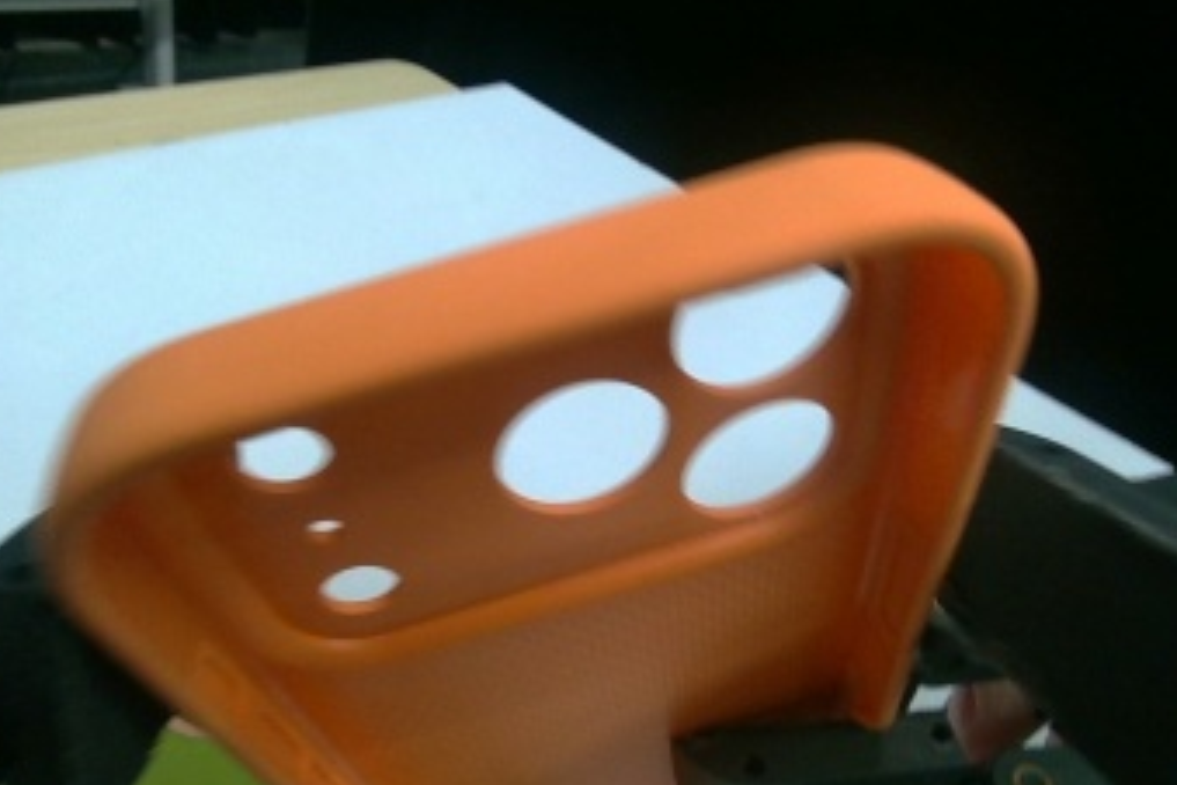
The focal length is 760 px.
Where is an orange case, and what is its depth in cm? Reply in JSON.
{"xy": [626, 616], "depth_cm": 9.1}
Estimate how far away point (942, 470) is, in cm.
6.9
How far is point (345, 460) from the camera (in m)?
0.063
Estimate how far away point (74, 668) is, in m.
0.062
